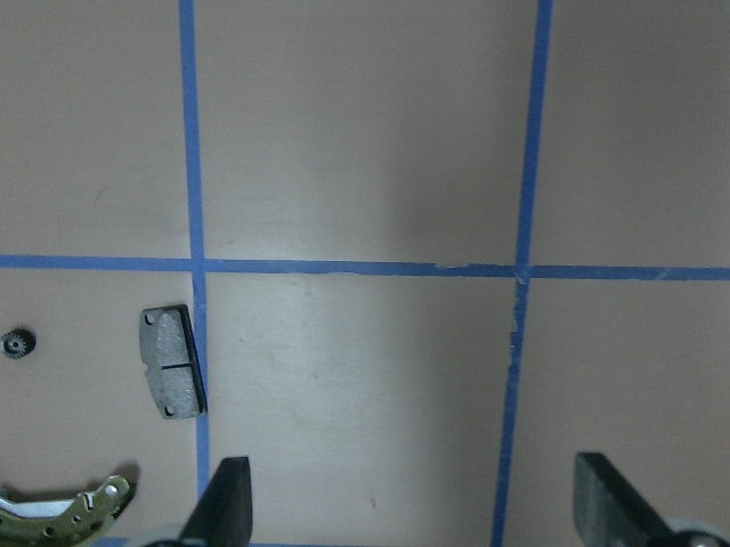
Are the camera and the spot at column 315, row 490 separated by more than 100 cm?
No
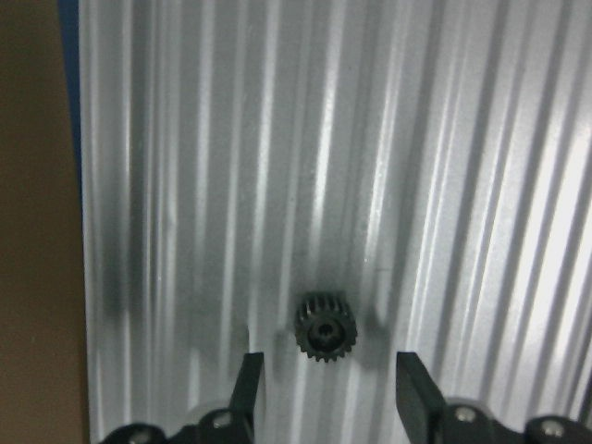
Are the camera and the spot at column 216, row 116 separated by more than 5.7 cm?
Yes
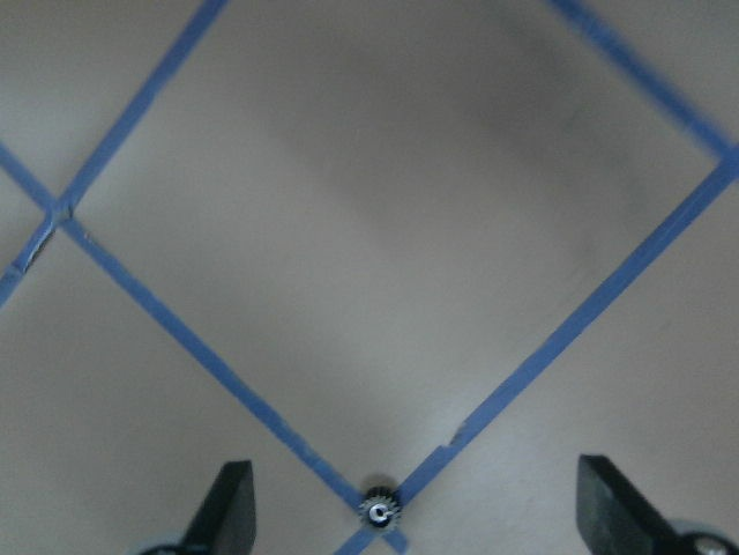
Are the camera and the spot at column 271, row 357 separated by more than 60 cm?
No
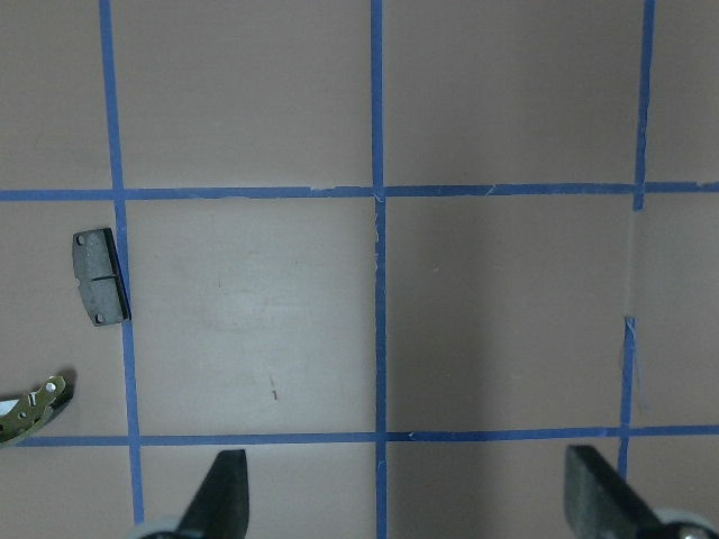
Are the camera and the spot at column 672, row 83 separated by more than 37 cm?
Yes
